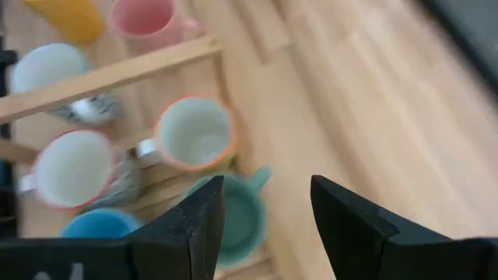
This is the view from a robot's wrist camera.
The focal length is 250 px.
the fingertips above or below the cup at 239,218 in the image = Above.
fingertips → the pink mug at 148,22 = 37.0cm.
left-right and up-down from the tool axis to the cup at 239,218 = 2.2cm to the left and 15.4cm down.
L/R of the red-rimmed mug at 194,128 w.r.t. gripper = Left.
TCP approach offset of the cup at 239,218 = 17.6cm.
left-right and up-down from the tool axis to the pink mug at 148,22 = 16.1cm to the left and 9.1cm up.
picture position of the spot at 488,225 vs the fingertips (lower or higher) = Lower.
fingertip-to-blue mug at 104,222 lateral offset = 17.5cm to the left.
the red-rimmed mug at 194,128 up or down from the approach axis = Down.
